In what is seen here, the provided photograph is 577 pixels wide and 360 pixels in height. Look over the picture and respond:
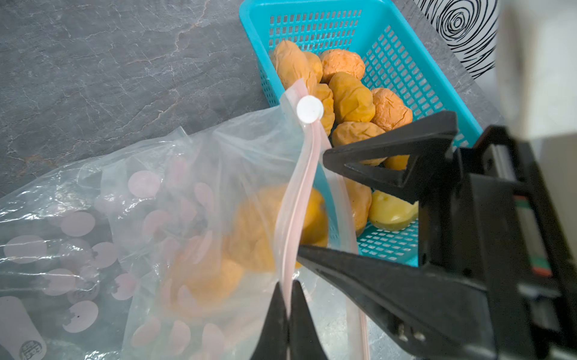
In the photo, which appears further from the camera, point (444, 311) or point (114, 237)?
point (114, 237)

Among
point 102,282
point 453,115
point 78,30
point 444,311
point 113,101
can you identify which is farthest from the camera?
point 78,30

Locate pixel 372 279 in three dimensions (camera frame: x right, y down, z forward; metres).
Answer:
(0.036, 0.039, 0.085)

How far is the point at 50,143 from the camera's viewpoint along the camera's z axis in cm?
24.6

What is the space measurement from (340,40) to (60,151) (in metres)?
0.433

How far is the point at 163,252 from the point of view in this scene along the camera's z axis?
0.697 ft

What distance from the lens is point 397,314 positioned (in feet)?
0.255

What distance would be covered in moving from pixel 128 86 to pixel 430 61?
1.454ft

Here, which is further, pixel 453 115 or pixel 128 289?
pixel 128 289

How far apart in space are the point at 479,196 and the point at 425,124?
0.049m

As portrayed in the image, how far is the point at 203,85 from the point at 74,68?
17.0 centimetres

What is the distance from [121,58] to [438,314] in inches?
17.27

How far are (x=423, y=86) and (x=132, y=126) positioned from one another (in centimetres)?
42.9

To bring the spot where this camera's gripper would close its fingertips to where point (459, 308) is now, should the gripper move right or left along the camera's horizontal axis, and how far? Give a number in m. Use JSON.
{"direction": "right", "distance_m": 0.058}

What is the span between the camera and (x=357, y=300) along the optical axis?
111 mm

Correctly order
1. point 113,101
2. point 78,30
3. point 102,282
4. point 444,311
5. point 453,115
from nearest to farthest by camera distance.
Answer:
1. point 444,311
2. point 453,115
3. point 102,282
4. point 113,101
5. point 78,30

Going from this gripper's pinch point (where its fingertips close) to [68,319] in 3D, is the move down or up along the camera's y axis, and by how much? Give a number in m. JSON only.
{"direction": "down", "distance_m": 0.071}

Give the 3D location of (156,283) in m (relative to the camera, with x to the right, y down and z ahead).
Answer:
(-0.134, 0.099, 0.208)

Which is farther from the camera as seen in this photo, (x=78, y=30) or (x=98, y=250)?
(x=78, y=30)

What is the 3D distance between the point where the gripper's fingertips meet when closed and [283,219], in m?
0.034

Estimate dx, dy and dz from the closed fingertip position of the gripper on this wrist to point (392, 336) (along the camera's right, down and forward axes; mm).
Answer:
(54, 24, 8)

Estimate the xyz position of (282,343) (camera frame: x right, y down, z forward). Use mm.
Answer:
(-1, 47, 62)

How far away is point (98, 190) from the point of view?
0.216 m

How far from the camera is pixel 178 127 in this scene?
11.31 inches

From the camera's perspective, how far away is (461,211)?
0.309 ft

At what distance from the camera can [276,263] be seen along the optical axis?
0.089 metres

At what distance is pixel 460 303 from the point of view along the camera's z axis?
6.8 centimetres
